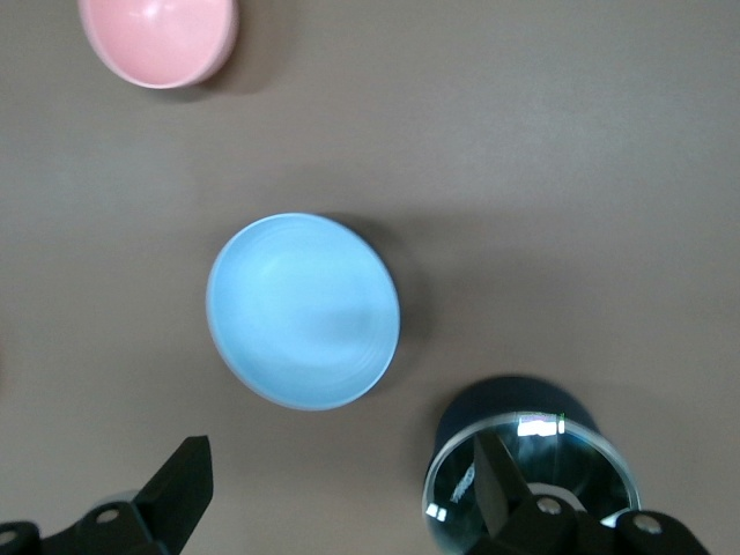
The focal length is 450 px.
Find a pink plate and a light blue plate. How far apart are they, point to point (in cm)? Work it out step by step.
Pink plate: pixel (157, 43), depth ~ 41.9 cm
Light blue plate: pixel (302, 300), depth ~ 46.1 cm
Gap across the image ~ 27.8 cm
Depth gap = 46.1 - 41.9 = 4.2 cm
Total distance = sqrt(gap across the image**2 + depth gap**2) = sqrt(27.8**2 + 4.2**2) = 28.1 cm
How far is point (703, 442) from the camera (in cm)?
41.2
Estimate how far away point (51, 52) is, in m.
0.459
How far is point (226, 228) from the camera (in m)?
0.464
